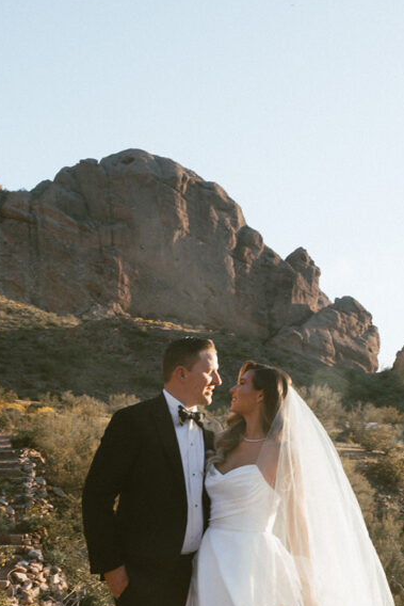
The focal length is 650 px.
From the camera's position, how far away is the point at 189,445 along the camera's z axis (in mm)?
3244

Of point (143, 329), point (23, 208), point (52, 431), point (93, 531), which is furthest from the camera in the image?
point (23, 208)

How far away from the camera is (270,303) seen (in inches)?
2697

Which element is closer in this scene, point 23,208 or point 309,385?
point 309,385

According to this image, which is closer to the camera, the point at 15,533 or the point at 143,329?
the point at 15,533

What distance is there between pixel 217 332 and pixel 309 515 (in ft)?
164

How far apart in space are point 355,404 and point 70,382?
1985 centimetres

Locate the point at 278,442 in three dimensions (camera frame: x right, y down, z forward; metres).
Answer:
(0.38, 0.69, 3.13)

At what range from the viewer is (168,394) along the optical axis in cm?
338

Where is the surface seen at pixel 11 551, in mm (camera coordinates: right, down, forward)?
(-3090, 4012, 10320)

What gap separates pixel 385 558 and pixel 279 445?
10402mm

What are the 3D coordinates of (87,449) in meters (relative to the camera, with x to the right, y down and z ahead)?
(-2.60, 3.35, 14.69)

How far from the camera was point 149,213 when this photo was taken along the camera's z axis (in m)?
66.2

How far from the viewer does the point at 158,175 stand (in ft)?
226

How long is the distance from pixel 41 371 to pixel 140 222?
33.3 meters

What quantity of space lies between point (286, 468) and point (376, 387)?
4797 centimetres

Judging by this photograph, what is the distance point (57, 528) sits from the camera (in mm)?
11318

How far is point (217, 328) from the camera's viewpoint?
207 ft

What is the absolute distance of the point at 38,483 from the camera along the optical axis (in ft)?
42.6

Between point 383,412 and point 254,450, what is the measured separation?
3381cm

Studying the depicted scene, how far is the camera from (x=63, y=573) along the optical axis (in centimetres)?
1017

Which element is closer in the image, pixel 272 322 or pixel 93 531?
pixel 93 531

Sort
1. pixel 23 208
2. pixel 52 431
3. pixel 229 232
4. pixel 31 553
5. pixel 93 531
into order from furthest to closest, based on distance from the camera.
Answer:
pixel 229 232
pixel 23 208
pixel 52 431
pixel 31 553
pixel 93 531
